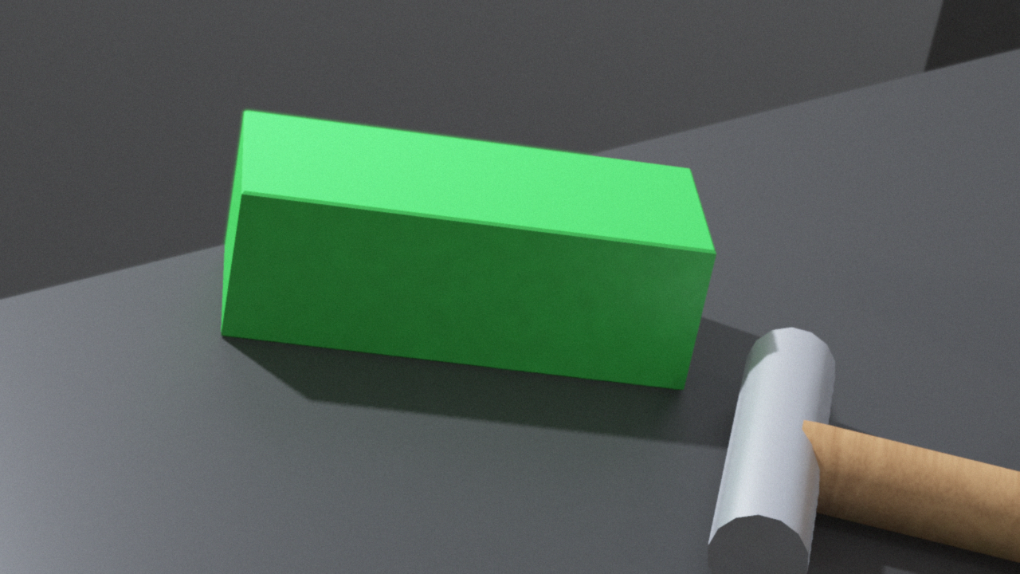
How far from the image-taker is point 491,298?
78.3 centimetres

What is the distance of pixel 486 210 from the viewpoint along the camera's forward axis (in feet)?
2.55

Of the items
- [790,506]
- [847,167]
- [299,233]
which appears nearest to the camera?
[790,506]

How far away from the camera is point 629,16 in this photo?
121.14 inches

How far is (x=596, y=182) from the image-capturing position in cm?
80.8

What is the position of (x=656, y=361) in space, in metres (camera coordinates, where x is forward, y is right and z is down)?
(0.797, 0.044, 0.022)

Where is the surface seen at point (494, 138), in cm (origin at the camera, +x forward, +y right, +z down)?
(271.2, -1.6, -15.1)

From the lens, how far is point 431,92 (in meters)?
2.78

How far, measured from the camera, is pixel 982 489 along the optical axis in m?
0.74

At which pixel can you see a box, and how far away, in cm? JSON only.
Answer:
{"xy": [464, 252], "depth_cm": 77.5}

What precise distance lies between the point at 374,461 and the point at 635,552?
3.04 inches

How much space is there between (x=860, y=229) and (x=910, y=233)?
19 millimetres

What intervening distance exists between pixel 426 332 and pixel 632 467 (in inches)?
2.98

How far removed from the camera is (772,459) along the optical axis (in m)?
0.72

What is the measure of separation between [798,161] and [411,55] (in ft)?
6.28

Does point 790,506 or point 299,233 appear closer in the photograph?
point 790,506

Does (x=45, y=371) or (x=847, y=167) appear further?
(x=847, y=167)

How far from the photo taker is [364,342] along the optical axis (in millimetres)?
787
